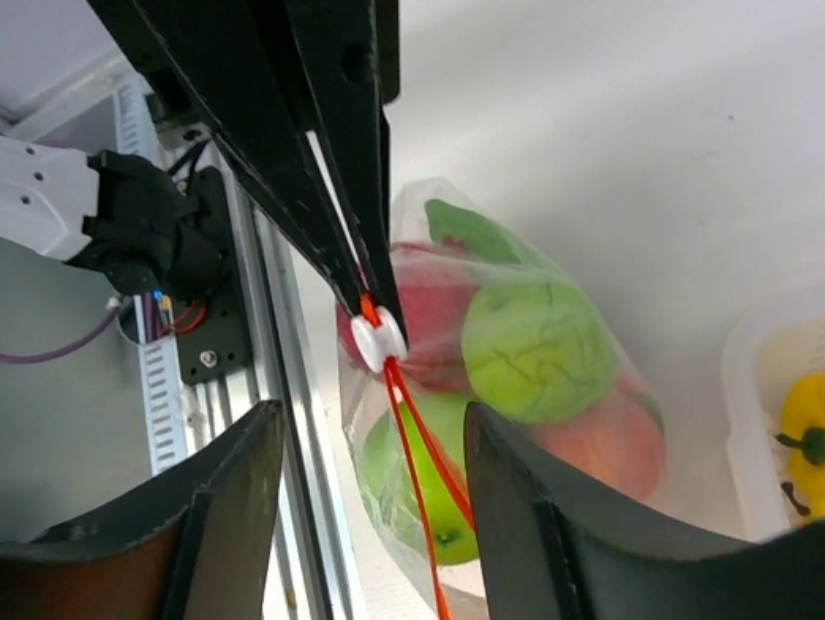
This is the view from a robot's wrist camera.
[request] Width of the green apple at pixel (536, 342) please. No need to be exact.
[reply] 3 in
